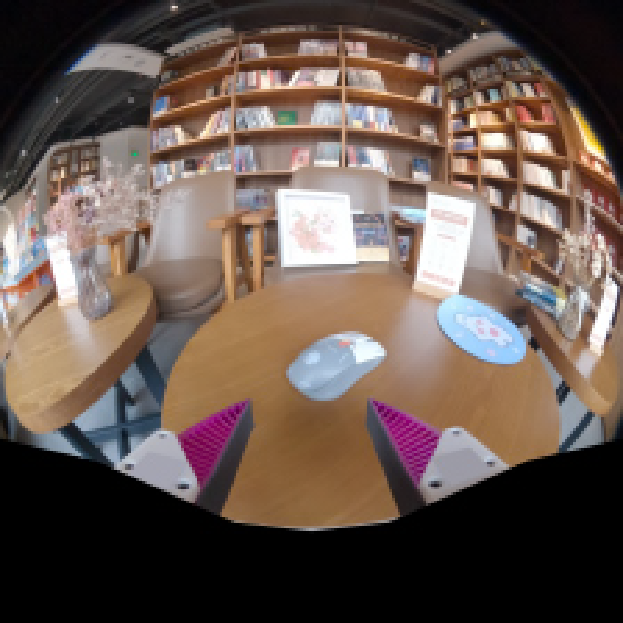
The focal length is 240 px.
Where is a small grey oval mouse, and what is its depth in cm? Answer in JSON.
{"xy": [326, 368], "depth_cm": 25.5}
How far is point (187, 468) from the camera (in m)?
0.07
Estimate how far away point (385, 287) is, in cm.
50.7
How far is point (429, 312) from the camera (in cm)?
42.0
